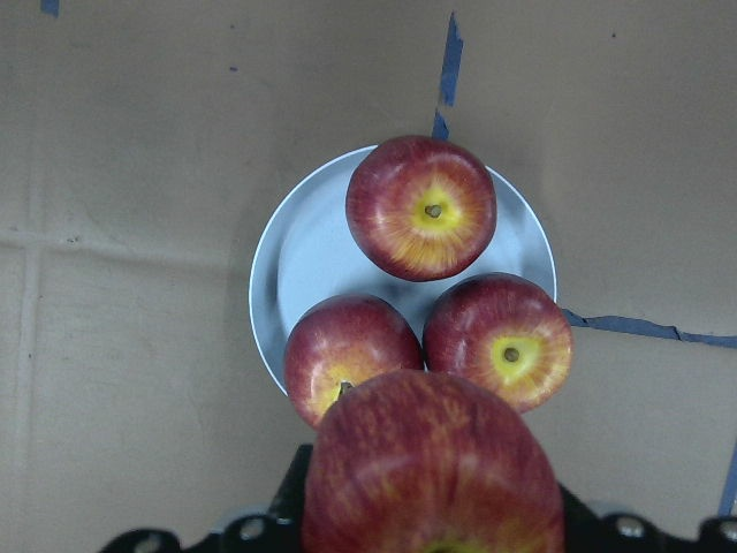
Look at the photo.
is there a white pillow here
No
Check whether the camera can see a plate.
Yes
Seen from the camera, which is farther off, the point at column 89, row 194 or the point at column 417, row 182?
The point at column 89, row 194
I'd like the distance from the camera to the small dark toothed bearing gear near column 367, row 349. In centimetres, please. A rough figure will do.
The camera can't see the small dark toothed bearing gear from here.
